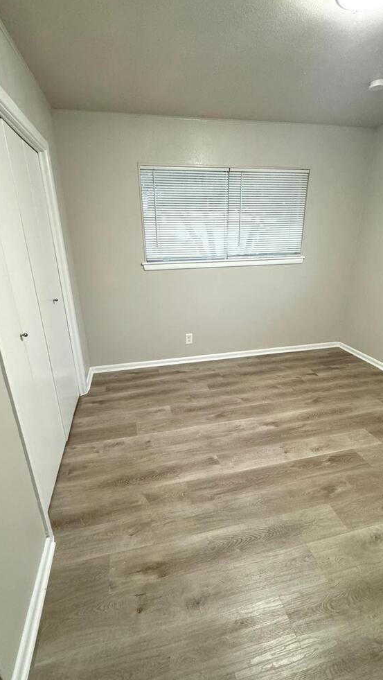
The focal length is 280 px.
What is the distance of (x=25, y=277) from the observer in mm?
1531

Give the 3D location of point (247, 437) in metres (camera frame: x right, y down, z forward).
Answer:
(0.42, 0.74, 2.06)

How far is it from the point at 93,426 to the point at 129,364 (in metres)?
1.04

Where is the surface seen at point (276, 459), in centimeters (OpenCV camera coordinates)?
(58, 82, 186)

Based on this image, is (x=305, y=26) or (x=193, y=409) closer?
(x=305, y=26)

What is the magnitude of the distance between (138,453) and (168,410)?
53 cm

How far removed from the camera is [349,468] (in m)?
1.77

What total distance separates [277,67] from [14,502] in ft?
8.83

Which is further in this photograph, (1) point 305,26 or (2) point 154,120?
(2) point 154,120

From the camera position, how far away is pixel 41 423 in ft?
5.06

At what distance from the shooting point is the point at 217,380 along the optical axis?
2.90m

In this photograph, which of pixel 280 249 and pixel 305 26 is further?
pixel 280 249

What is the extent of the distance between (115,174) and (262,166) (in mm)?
1423

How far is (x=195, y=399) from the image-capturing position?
2564 millimetres

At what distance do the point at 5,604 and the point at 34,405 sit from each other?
0.80 m

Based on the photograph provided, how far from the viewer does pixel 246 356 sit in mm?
3407

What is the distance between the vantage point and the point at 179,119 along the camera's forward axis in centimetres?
253

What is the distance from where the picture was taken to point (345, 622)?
105 centimetres

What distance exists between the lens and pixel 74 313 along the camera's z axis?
2513 millimetres

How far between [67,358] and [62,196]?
4.61ft

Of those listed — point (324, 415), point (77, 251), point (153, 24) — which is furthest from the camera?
point (77, 251)

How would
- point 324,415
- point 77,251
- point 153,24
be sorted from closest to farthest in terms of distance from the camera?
point 153,24 < point 324,415 < point 77,251

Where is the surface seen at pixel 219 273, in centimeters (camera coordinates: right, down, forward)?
(31, -71, 305)
